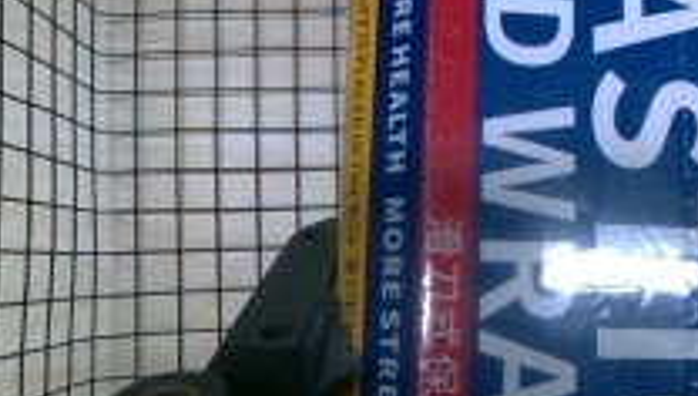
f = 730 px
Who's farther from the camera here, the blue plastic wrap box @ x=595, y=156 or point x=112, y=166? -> point x=112, y=166
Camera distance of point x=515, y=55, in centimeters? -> 8.0 cm
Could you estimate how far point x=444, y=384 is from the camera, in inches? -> 2.9 in
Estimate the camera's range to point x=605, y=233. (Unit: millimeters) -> 76 mm
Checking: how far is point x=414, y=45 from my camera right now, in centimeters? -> 8.1 cm
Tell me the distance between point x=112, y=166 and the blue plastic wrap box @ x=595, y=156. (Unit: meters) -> 0.204 m
